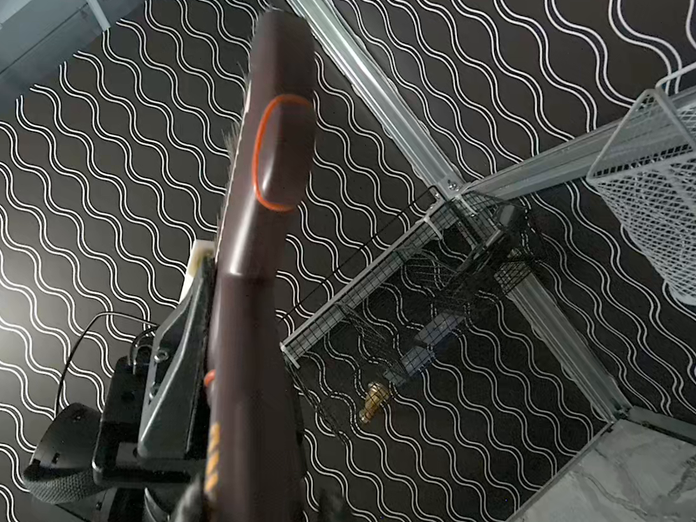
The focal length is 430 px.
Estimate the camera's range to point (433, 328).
~0.677 metres
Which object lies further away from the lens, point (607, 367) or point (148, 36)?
Point (607, 367)
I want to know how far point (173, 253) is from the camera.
~0.631 metres
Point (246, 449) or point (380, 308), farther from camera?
Point (380, 308)
